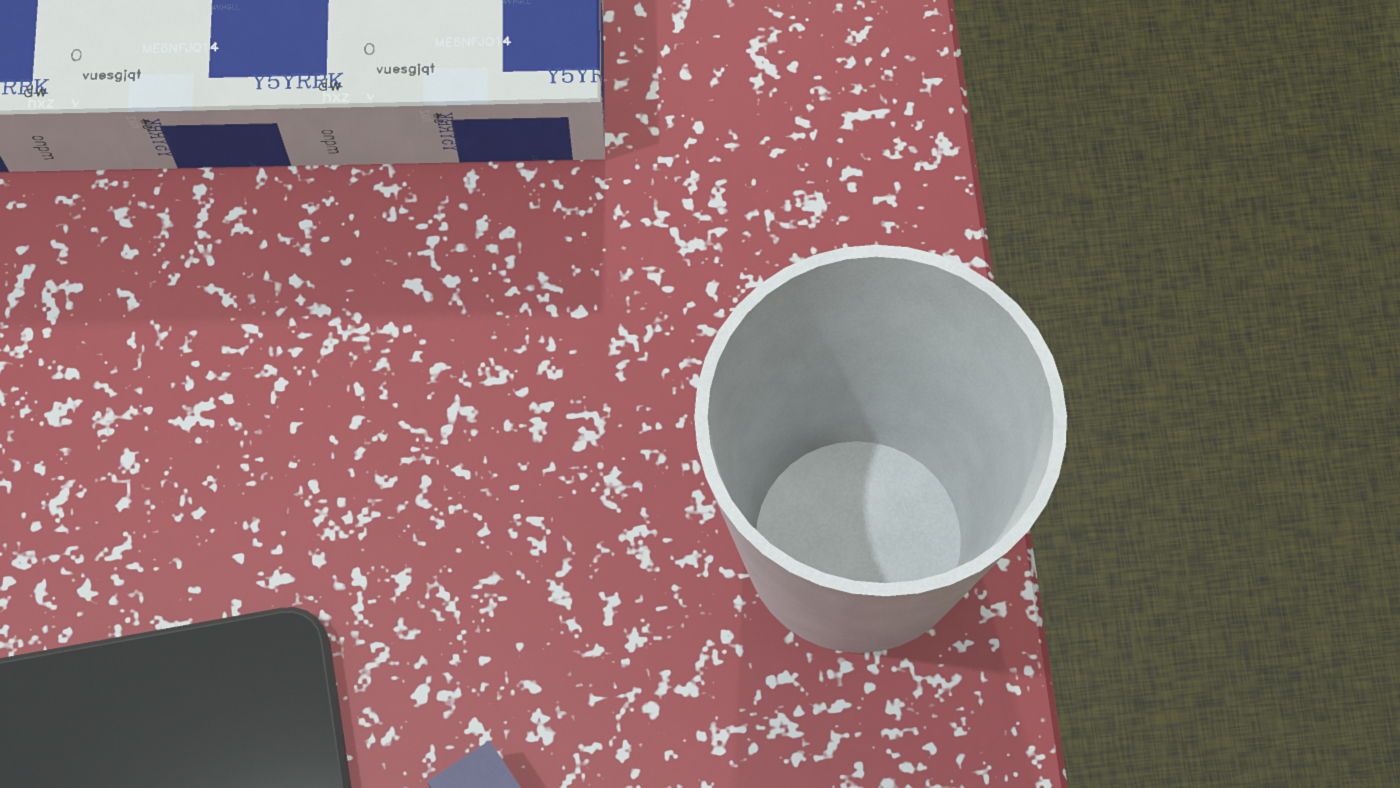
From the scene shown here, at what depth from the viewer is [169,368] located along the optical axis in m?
0.739

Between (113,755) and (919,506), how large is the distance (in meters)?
0.218

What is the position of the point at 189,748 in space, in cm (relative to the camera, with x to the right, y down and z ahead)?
(-13.0, 9.0, 69.5)

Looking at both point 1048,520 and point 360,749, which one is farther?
point 1048,520

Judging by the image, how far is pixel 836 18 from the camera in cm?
77.5

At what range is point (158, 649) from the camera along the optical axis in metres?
0.704

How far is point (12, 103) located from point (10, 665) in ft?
0.488

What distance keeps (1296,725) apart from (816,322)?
3.483 ft

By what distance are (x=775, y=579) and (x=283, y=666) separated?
14.1 cm

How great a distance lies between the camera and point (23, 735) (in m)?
0.696

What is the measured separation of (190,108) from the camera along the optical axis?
72.5cm

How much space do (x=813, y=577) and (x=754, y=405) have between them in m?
0.074

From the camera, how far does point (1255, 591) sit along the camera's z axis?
167.8cm

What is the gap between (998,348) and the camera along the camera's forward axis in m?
0.651

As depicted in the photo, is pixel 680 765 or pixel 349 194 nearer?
pixel 680 765

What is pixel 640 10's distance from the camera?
0.776 m

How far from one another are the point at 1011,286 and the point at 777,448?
1056 mm

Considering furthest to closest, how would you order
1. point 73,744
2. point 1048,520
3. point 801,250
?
point 1048,520 → point 801,250 → point 73,744

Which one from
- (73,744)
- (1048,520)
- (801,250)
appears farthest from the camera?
(1048,520)

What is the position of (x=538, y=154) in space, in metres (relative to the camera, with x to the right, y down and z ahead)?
(-0.045, -0.066, 0.756)

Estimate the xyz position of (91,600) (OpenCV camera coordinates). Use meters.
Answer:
(-0.160, 0.054, 0.717)

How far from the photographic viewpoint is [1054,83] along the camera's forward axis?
1.796 m

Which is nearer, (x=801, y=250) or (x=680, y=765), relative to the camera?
(x=680, y=765)
